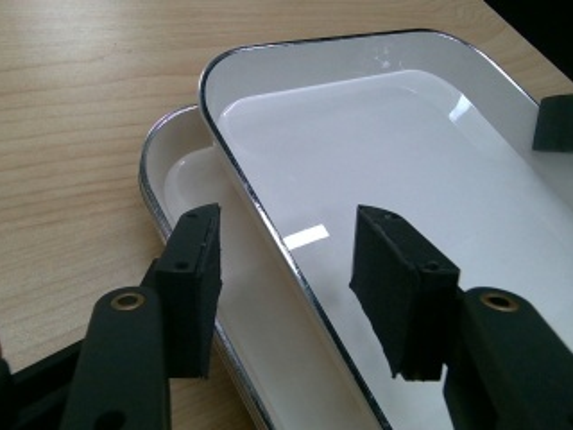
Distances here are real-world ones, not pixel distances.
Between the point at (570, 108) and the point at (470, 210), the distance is 56 mm.
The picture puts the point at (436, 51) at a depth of 201 mm.
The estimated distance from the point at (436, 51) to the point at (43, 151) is 187 mm.
